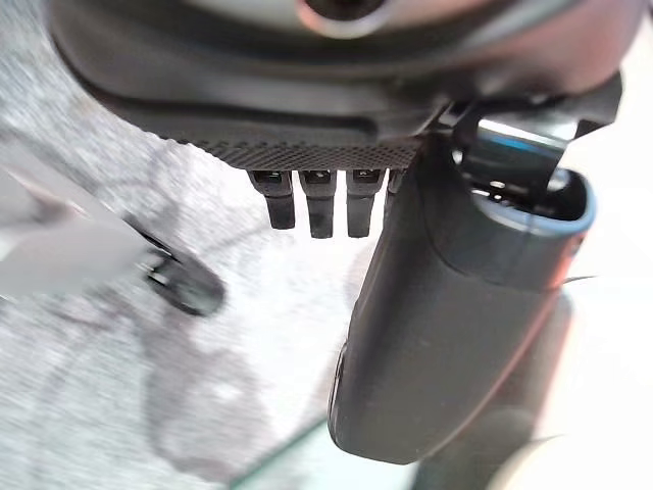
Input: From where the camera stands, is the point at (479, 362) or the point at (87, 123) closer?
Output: The point at (479, 362)
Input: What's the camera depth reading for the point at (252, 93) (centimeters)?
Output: 5.0cm
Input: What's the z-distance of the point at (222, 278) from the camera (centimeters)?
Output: 50.7cm
